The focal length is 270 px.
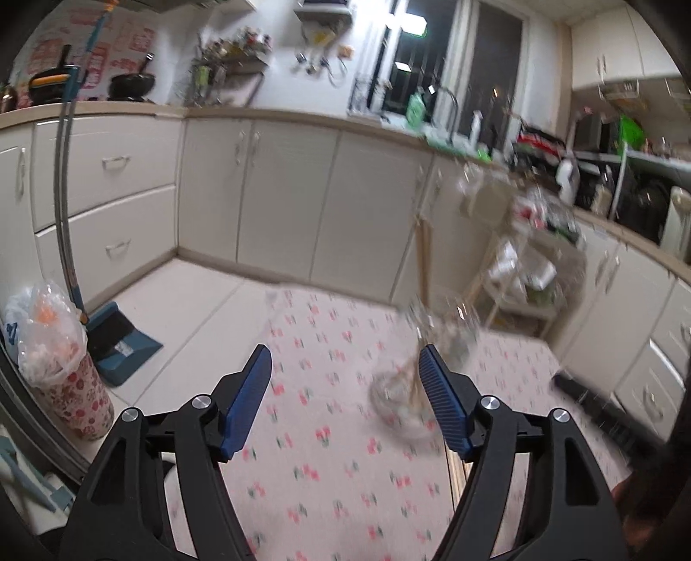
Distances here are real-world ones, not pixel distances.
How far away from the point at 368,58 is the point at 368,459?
1.870 metres

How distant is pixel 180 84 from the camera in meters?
1.139

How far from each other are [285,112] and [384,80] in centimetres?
87.1

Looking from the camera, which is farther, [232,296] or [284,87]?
[284,87]

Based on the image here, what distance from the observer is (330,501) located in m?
0.150

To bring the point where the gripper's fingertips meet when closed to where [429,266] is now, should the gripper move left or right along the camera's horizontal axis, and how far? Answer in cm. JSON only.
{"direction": "right", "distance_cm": 6.8}

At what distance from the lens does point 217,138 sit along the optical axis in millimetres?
962

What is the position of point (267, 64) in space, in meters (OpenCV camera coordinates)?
(-0.478, -1.348, 1.193)

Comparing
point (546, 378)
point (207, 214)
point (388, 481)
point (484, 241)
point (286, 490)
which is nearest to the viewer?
point (286, 490)

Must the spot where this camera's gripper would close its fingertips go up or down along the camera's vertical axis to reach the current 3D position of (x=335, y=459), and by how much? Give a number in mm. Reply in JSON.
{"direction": "down", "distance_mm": 113}

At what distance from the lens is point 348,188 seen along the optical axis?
3.323 feet

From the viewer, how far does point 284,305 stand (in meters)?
0.365

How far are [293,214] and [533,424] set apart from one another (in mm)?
1110

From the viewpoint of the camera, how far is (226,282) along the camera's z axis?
1184mm

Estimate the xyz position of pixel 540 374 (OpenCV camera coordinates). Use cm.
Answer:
(32.6, 15.5, 33.5)

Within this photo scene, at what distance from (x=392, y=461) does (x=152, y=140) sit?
4.185 feet

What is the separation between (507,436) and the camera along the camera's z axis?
5.6cm

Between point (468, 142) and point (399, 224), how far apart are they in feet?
3.029

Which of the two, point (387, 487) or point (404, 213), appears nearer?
point (387, 487)

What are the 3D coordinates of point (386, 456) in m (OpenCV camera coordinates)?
(0.037, 0.154, 0.197)

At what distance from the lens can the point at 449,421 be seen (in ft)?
0.248

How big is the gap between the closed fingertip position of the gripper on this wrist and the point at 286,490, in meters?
0.131

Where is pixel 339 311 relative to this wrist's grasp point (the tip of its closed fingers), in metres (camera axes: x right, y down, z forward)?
(-0.006, 0.008, 0.255)

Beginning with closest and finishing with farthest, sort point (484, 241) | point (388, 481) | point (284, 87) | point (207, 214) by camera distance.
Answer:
point (388, 481) → point (484, 241) → point (207, 214) → point (284, 87)

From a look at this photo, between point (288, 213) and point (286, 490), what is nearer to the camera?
point (286, 490)

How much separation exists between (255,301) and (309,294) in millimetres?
780

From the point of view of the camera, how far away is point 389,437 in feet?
0.709
